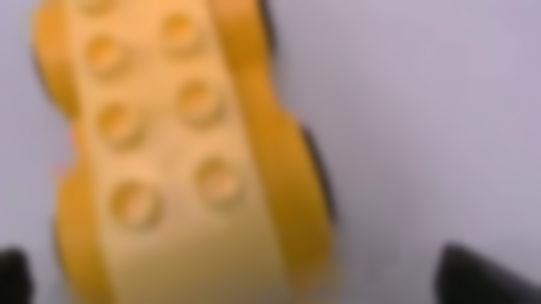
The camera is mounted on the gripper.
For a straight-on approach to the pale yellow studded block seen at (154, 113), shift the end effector 0.6 in to the left and 1.5 in up.
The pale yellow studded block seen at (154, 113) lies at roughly 3.3 in from the camera.
